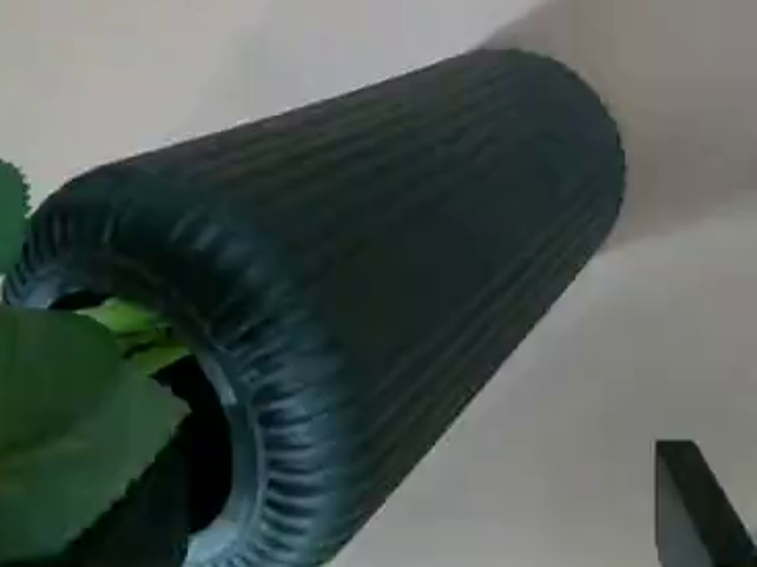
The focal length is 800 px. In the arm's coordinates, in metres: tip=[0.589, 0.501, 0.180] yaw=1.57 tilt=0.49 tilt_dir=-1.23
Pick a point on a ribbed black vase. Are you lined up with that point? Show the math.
Ribbed black vase: at (351, 256)
Going straight down, the gripper lands at: (427, 448)
Gap right in the image: about -0.015 m
Gap up in the image: about 0.038 m
Image right, in the arm's axes = (cos(yaw), sin(yaw)) = (cos(1.57), sin(1.57)) = (0.001, 1.000)
Image up, in the arm's axes = (-sin(yaw), cos(yaw)) = (-1.000, 0.001)
Move = gap right * image right + gap up * image up = -0.015 * (0.001, 1.000) + 0.038 * (-1.000, 0.001) = (-0.038, -0.015) m
New position = tip + move = (0.589, 0.501) + (-0.038, -0.015) = (0.551, 0.486) m
Distance to move = sqrt((-0.038)^2 + (-0.015)^2) = 0.041 m
Lined up (within 0.02 m)? 0.041 >= 0.02, so no
